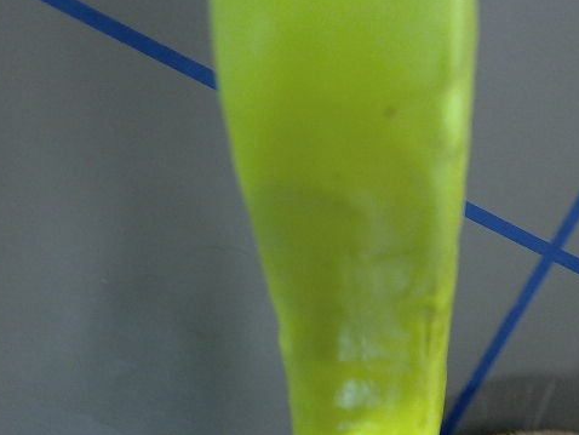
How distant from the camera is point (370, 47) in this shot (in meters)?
0.18

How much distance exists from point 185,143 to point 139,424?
0.694 feet

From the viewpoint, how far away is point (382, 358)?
0.590ft

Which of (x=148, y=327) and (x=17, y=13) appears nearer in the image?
(x=17, y=13)

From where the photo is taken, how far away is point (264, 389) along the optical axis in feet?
1.35

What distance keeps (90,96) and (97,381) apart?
20.1 centimetres

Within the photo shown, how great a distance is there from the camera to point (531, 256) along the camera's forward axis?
0.39 meters

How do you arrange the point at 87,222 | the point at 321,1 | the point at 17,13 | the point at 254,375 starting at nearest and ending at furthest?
the point at 321,1
the point at 17,13
the point at 87,222
the point at 254,375

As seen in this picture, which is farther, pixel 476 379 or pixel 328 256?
pixel 476 379

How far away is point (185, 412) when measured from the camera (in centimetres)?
41.6

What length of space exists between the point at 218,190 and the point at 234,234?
32 millimetres

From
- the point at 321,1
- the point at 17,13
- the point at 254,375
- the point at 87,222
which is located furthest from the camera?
the point at 254,375

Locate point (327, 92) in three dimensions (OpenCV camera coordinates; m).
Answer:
(0.012, -0.040, 0.177)

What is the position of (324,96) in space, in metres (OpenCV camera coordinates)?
(0.011, -0.039, 0.178)

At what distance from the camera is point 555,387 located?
0.42 m

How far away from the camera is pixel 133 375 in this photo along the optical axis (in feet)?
1.34

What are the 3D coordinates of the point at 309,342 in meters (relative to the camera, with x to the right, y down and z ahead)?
(0.007, 0.040, 0.182)

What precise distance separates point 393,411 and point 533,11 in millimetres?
281

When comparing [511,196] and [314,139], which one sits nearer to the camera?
[314,139]

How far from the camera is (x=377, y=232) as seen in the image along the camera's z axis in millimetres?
180

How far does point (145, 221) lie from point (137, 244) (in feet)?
0.06

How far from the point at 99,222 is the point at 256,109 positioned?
0.730ft

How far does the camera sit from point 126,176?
0.37 m
